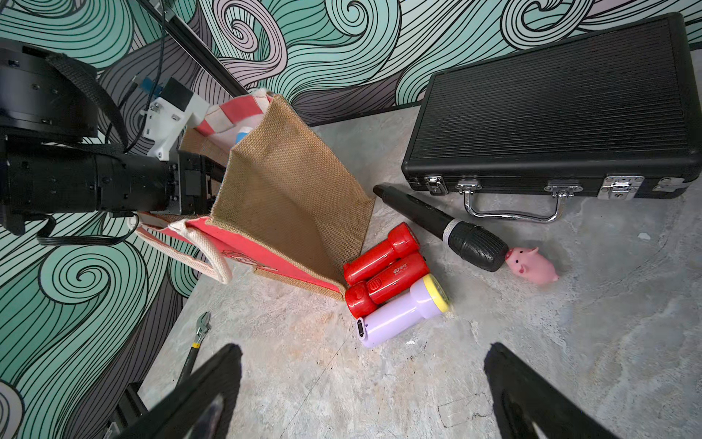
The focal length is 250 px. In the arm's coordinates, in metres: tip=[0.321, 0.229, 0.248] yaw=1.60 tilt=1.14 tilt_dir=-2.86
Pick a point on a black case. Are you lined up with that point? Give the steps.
Black case: at (583, 108)
Where the gripper would land if lowered vertically: (463, 387)
Gap right in the image ≈ 0.198 m
Gap up in the image ≈ 0.247 m
Image right, in the arm's axes = (cos(yaw), sin(yaw)) = (cos(1.60), sin(1.60)) = (-0.029, 1.000)
Image up, in the arm's axes = (-sin(yaw), cos(yaw)) = (-1.000, -0.029)
Move = gap right × image right + gap up × image up = 0.198 × (-0.029, 1.000) + 0.247 × (-1.000, -0.029) = (-0.253, 0.191) m
New position = tip + move = (0.321, 0.229) + (-0.253, 0.191) = (0.068, 0.420) m
Length of the move = √((-0.253)² + 0.191²) = 0.317 m
Lined up (within 0.02 m)? 0.317 ≥ 0.02, so no
